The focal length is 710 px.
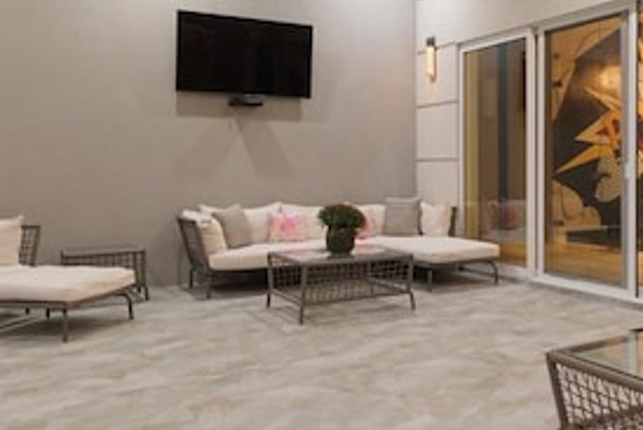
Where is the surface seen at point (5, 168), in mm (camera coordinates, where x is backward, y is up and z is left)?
(-7178, 453, 2705)

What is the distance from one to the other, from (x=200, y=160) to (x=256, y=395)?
13.9 ft

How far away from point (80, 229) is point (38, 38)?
1.79 metres

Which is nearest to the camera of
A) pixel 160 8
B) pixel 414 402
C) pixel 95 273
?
pixel 414 402

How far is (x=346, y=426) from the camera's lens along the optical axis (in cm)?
331

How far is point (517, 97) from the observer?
7055mm

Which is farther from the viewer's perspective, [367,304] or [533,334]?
[367,304]

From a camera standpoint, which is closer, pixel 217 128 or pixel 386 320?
pixel 386 320

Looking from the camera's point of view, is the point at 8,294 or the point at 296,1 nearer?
the point at 8,294

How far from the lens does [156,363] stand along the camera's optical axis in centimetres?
462

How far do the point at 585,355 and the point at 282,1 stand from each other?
6.16 metres

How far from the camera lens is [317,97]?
813 cm

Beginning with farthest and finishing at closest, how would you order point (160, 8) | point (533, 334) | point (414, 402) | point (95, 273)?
1. point (160, 8)
2. point (95, 273)
3. point (533, 334)
4. point (414, 402)

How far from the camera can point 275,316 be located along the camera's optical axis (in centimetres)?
581

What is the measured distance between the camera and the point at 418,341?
15.5 feet

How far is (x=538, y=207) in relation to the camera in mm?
6820

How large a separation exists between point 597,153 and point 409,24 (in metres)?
3.25

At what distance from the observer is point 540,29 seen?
6.61 m

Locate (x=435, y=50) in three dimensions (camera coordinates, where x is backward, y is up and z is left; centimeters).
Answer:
(-813, 192, -133)

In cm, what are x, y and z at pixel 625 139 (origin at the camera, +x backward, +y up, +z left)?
(-566, 63, -258)

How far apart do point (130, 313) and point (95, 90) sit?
8.17 feet

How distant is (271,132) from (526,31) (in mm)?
2949

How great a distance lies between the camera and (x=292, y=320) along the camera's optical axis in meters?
5.60
